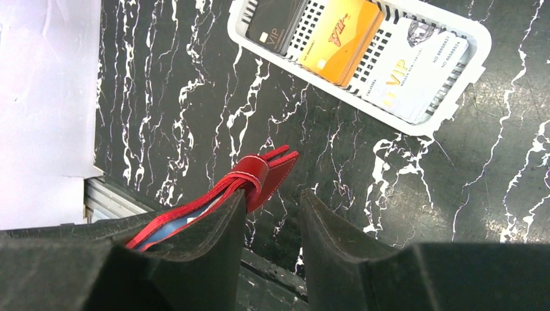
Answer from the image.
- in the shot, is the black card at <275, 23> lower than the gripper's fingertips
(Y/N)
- N.
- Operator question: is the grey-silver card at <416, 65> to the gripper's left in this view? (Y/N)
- N
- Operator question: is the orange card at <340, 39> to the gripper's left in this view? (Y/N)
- N
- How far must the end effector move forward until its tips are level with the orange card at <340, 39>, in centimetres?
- The approach-axis offset between the TCP and the orange card at <340, 39> is 21.3 cm.
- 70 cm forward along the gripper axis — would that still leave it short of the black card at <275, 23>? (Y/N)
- N
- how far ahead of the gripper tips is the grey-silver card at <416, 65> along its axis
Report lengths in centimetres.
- Along the tool axis, the grey-silver card at <416, 65> sits beyond the tool tip by 16.3 cm.
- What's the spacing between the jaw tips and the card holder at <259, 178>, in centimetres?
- The distance separating the card holder at <259, 178> from the fingertips is 1.2 cm.
